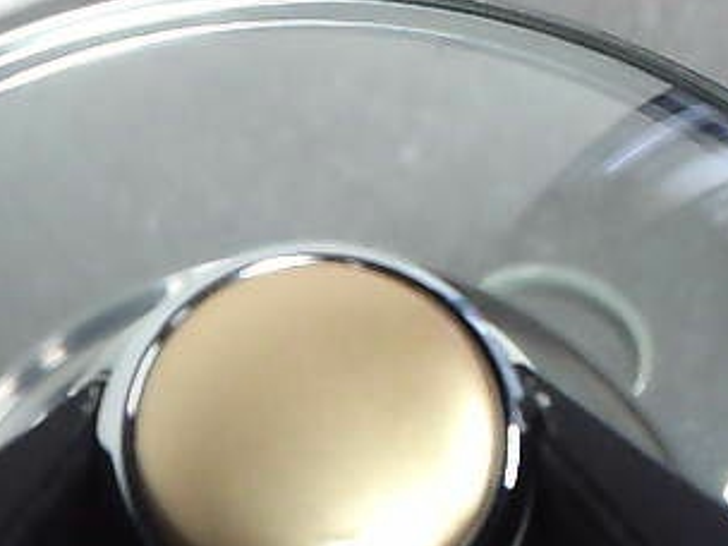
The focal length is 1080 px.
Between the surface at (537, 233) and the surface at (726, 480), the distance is 93 mm.
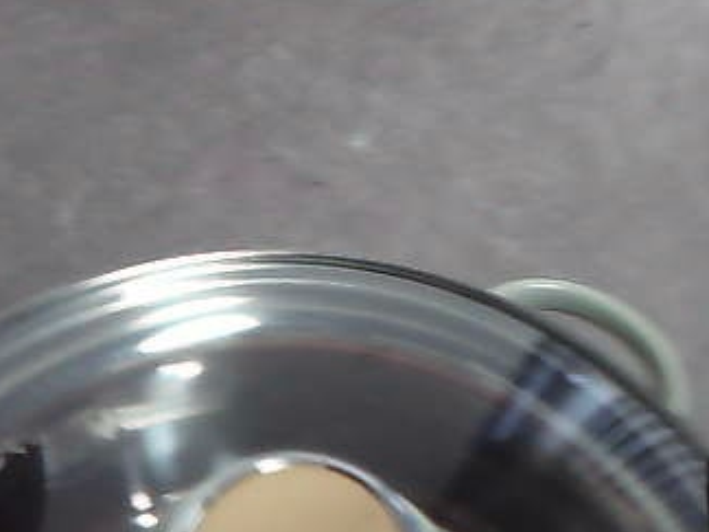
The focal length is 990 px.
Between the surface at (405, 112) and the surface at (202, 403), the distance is 306 mm.
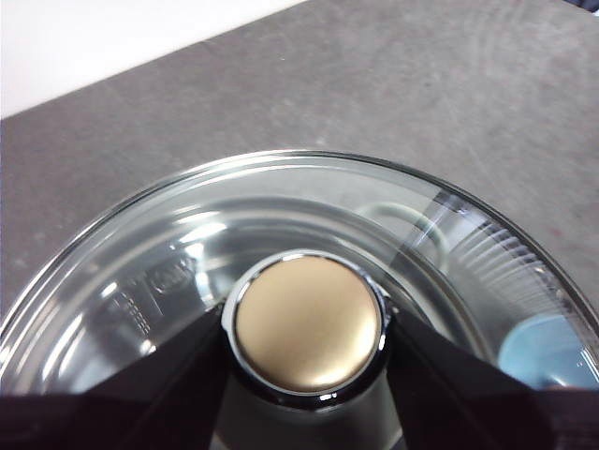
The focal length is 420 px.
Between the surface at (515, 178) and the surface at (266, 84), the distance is 331 mm.
